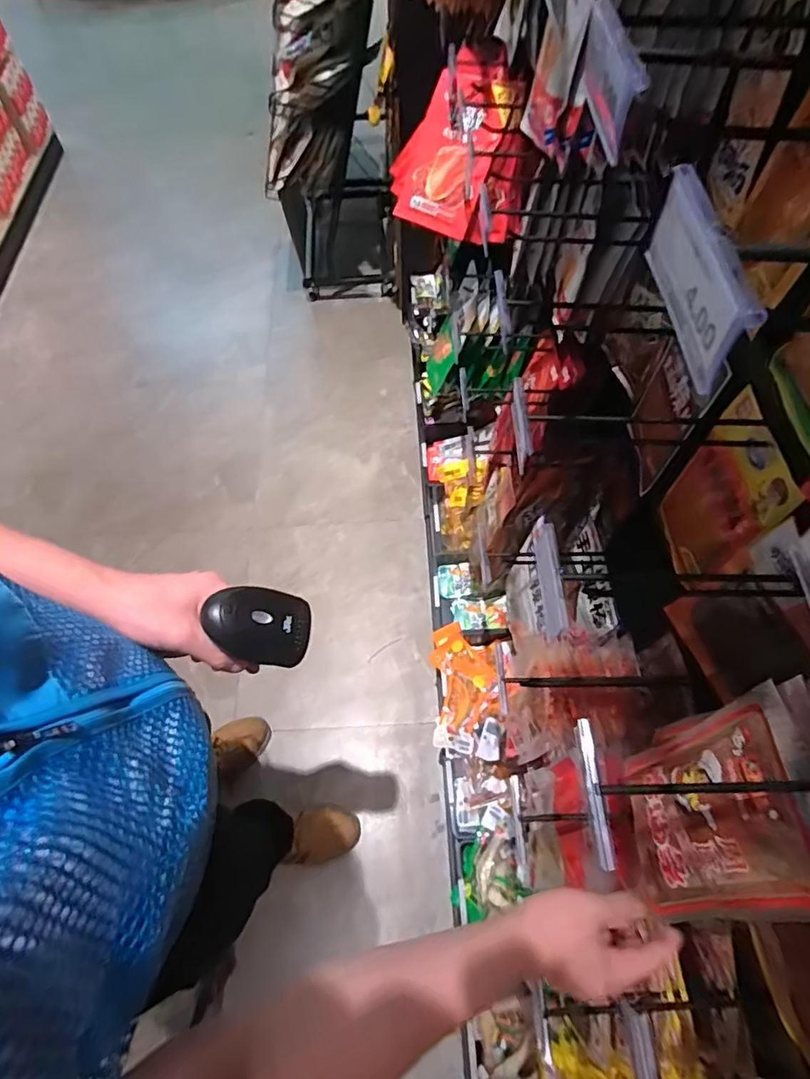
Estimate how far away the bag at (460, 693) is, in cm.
120.7
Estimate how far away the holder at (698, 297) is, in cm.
23.8
